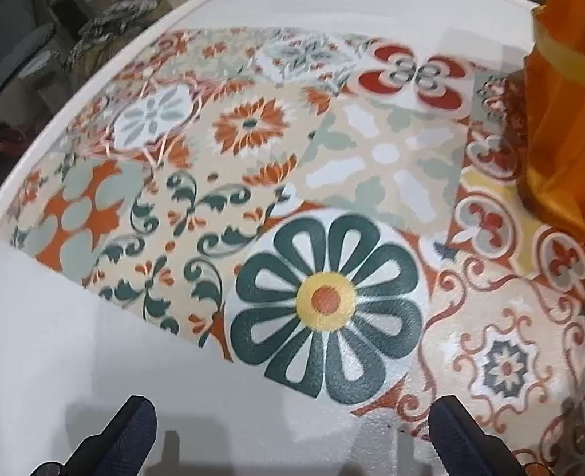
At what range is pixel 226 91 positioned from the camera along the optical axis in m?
0.26

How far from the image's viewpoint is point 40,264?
202mm

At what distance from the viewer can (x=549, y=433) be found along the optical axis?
113mm

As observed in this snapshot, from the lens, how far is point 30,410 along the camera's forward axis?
0.493 feet

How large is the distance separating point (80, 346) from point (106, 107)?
0.746ft

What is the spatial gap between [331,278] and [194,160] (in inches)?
4.80

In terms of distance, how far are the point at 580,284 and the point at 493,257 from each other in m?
0.06

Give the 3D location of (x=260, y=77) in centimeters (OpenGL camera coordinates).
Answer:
(-2.5, 13.2, -26.5)

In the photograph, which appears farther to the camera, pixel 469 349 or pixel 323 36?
pixel 323 36

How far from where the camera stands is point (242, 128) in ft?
0.76

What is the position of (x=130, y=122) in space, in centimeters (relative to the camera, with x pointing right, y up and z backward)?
(-13.3, 10.1, -26.3)

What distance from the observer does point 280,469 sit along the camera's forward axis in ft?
0.41

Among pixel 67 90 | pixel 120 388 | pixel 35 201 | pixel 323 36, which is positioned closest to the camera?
pixel 120 388

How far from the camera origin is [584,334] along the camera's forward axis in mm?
133

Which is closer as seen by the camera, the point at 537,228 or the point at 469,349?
the point at 469,349

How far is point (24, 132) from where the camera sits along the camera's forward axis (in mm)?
407

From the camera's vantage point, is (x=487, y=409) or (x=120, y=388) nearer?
(x=487, y=409)

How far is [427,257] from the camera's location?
16.7 cm

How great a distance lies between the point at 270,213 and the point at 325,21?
0.811ft

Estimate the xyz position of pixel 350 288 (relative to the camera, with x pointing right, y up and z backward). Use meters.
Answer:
(0.027, -0.023, -0.164)

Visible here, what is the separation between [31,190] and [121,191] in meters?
0.12

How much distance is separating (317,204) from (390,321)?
74 millimetres

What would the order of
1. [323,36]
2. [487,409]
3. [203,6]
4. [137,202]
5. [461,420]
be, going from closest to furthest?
[461,420]
[487,409]
[137,202]
[323,36]
[203,6]
